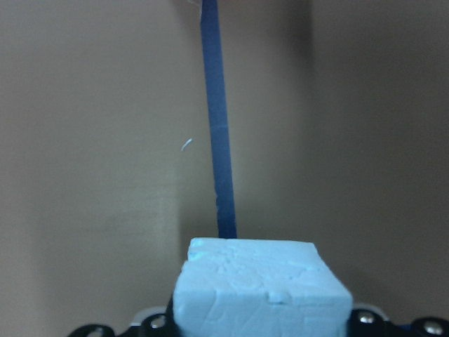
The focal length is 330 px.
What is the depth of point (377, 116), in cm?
17.1
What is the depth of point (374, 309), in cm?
17.9
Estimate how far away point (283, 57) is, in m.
0.170
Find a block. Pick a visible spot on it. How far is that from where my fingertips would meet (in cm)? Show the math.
Where the fingertips would meet: at (251, 286), depth ≈ 16.0 cm
Block: at (240, 288), depth ≈ 10.6 cm
Ahead = object depth - fingertip depth = 10.6 - 16.0 = -5.4 cm
Right of the fingertips ≈ -0.8 cm
Down from the fingertips ≈ -1.9 cm
Distance = √(ahead² + right² + down²) = √((-5.4)² + (-0.8)² + (-1.9)²) = 5.8 cm
